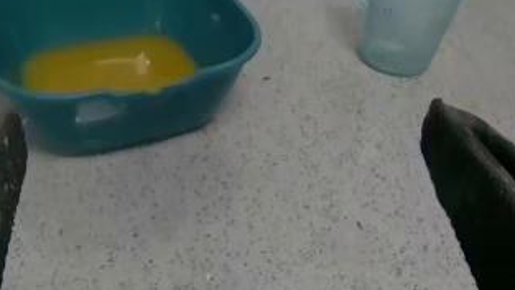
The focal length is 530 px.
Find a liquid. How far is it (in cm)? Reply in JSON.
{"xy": [134, 63], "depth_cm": 51.3}
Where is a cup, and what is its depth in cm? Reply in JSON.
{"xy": [397, 15], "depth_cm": 47.3}
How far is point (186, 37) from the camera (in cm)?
51.3
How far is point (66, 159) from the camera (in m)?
0.412
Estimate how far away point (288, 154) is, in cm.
42.5
